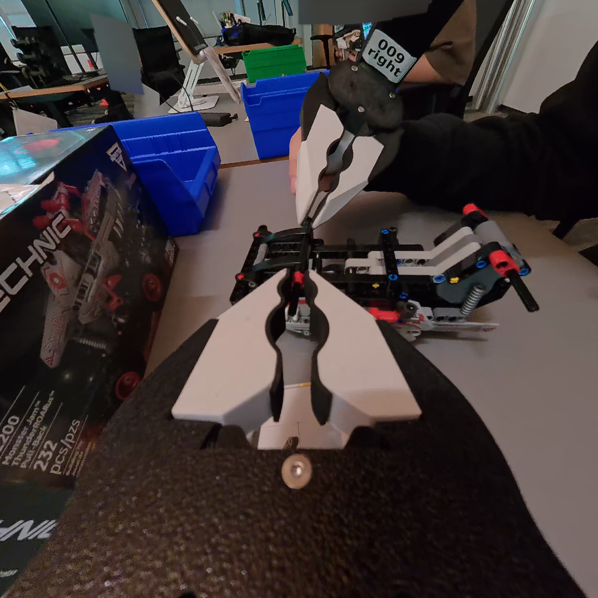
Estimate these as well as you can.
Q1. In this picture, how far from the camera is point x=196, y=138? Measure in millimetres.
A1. 428 millimetres

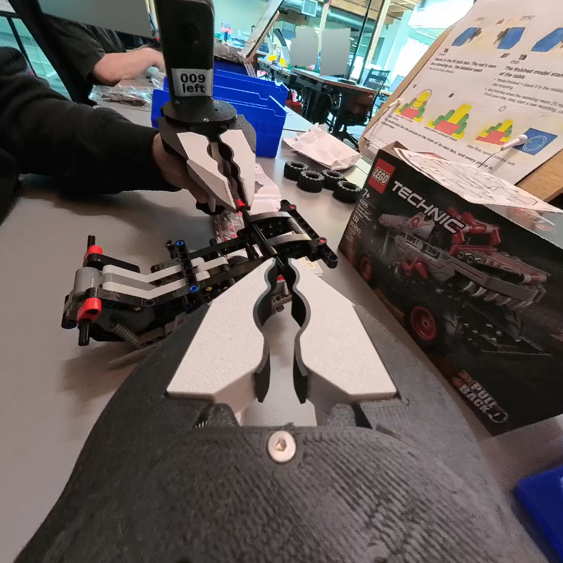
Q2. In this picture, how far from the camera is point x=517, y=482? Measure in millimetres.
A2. 176 millimetres

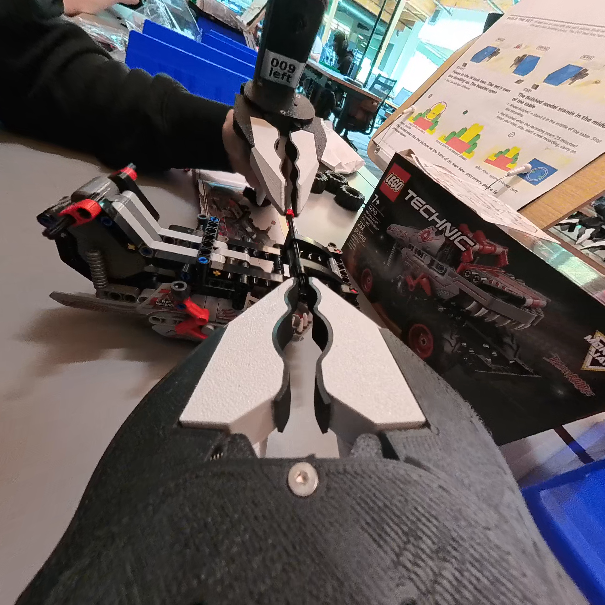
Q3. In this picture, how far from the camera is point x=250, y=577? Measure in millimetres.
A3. 39 millimetres

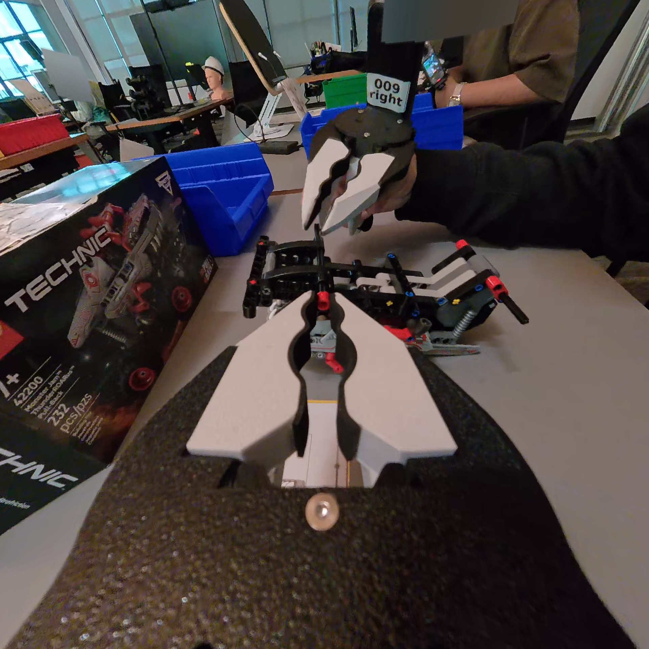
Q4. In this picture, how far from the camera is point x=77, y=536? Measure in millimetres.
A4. 171 millimetres

